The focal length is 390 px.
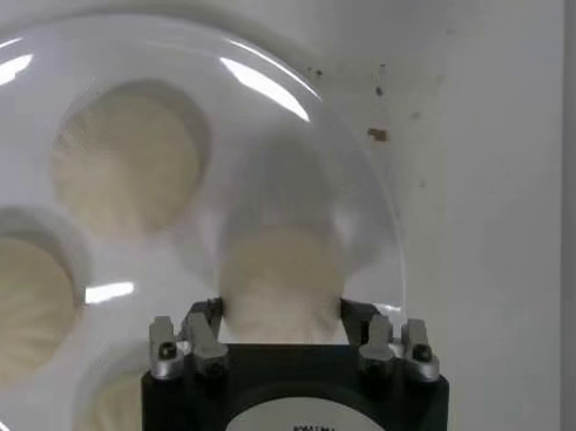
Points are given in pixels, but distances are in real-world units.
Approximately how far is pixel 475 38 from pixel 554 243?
0.165 meters

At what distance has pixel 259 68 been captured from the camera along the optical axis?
229mm

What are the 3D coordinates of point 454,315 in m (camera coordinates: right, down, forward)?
(0.121, 0.073, 0.286)

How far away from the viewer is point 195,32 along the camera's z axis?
0.714 feet

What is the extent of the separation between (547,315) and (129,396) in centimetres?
30.6

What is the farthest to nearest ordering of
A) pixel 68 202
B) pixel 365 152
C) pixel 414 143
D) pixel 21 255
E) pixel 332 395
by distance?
pixel 414 143 > pixel 365 152 > pixel 68 202 > pixel 21 255 > pixel 332 395

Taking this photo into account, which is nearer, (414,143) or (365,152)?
(365,152)

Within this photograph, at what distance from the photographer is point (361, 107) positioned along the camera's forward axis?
0.267 m

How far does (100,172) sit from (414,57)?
223 millimetres

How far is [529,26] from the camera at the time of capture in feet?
0.970

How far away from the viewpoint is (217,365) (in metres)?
0.145

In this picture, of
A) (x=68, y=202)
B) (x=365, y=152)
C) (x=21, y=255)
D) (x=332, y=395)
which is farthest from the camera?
(x=365, y=152)

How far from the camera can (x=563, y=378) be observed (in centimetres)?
30.6

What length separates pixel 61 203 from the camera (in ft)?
0.706

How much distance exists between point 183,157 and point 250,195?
0.156 feet

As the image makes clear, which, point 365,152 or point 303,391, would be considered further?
point 365,152

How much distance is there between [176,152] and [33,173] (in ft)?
0.274

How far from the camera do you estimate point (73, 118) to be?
0.212 meters

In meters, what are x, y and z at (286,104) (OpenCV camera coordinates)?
(-0.001, -0.068, 0.236)

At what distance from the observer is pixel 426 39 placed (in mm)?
277

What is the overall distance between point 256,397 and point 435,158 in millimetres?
214

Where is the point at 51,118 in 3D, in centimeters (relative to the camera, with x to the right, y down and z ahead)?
(-13.6, -5.6, 21.1)

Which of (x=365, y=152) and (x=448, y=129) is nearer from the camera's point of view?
(x=365, y=152)
